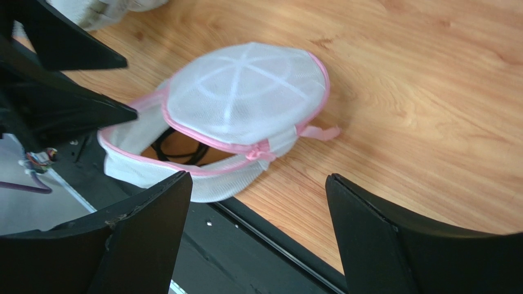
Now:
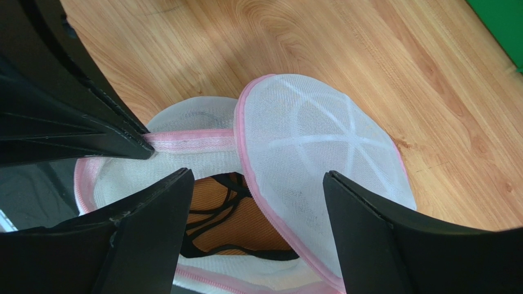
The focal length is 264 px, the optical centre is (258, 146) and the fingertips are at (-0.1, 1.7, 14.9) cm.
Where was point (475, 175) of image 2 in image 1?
[404, 30]
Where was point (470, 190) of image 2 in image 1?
[407, 44]
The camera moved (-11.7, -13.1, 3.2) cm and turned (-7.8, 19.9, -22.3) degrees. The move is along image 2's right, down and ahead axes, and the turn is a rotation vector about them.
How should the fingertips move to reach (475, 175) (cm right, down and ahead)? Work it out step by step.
Same point in image 1: (404, 30)
Lens distortion: small
With the camera's turn undone = (404, 30) rotated by (7.8, -19.9, 22.3) degrees = (341, 49)
Parallax in x = 341 - 475 = -134 px
Pixels from centre = 341 - 258 = 83 px
Depth = (focal length × move right - pixels from centre × move ahead) / parallax = (264 × (-11.7) - 83 × 3.2) / (-134) = (-3088.8 - 265.6) / (-134) = -3354.4 / (-134) = 25.0 cm
Right of the camera ≈ 20.8 cm
Down from the camera ≈ 2.9 cm
From the fingertips = (right, down, depth) - fingertips = (20.8, 2.9, 25.0) - (-0.1, 1.7, 14.9) = (20.9, 1.2, 10.1) cm
If I closed now, would that point be between the fingertips? no
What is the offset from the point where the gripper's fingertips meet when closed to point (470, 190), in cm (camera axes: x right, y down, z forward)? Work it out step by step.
Same point in image 1: (407, 44)
Lens distortion: small
With the camera's turn undone = (407, 44) rotated by (7.8, -19.9, 22.3) degrees = (338, 62)
Parallax in x = 338 - 470 = -132 px
Pixels from centre = 338 - 258 = 80 px
Depth = (focal length × move right - pixels from centre × move ahead) / parallax = (264 × (-11.7) - 80 × 3.2) / (-132) = (-3088.8 - 256) / (-132) = -3344.8 / (-132) = 25.3 cm
Right of the camera ≈ 20.6 cm
Down from the camera ≈ 4.3 cm
From the fingertips = (right, down, depth) - fingertips = (20.6, 4.3, 25.3) - (-0.1, 1.7, 14.9) = (20.7, 2.6, 10.4) cm
If I closed now, would that point be between the fingertips? no
